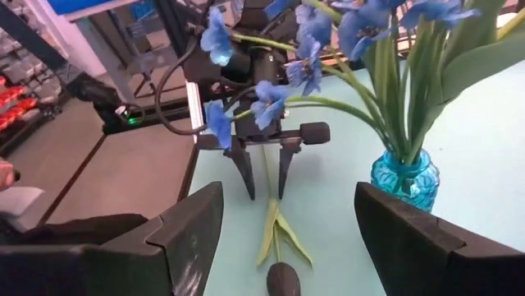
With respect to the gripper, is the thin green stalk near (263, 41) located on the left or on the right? Left
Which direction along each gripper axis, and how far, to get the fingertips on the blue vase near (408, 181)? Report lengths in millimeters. 105 millimeters to the right, 44 millimeters down, 96 millimeters forward
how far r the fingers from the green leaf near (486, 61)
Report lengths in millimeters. 130 millimeters
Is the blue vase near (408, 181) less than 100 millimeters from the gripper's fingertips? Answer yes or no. No
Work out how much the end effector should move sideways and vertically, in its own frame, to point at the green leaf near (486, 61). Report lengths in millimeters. 107 millimeters to the right, 50 millimeters up
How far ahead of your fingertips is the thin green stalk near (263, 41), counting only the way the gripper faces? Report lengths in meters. 0.245 meters
